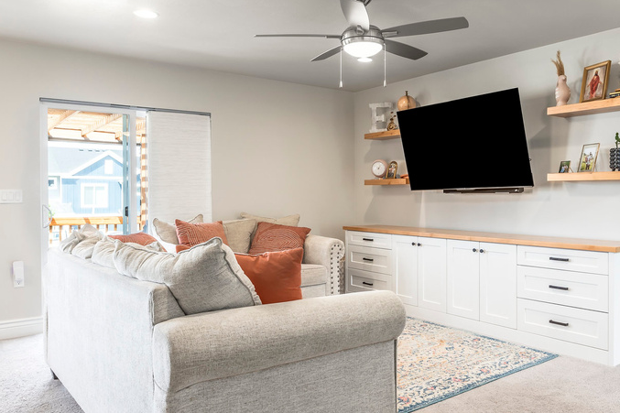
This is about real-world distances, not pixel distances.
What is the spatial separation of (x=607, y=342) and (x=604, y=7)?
225 centimetres

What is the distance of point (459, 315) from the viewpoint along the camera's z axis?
4.24m

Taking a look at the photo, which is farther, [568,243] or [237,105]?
[237,105]

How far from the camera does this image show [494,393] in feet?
9.23

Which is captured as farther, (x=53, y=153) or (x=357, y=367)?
(x=53, y=153)

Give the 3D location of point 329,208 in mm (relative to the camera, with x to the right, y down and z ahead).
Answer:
(243, 26, 6144)

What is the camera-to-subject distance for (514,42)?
4.16m

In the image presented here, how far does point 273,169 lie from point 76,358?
3.37 metres

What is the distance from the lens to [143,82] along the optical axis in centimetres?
501

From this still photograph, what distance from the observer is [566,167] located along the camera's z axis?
395 cm

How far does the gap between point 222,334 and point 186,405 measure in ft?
0.80

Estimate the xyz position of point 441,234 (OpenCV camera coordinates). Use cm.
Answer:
(116, 25, 439)

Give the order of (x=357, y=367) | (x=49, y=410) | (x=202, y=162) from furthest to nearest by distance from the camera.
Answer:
1. (x=202, y=162)
2. (x=49, y=410)
3. (x=357, y=367)

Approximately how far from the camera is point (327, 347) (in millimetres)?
1930

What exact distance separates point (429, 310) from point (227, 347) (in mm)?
3183

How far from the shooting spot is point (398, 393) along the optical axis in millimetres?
2836

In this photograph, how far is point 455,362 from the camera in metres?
3.35

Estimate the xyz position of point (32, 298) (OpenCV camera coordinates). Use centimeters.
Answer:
(-232, 78, 455)

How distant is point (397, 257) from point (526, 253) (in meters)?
1.41

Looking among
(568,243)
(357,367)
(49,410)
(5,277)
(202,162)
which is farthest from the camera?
(202,162)

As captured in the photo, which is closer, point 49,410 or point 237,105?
point 49,410

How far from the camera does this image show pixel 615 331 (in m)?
3.21

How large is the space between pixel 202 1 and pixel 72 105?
1.92 meters
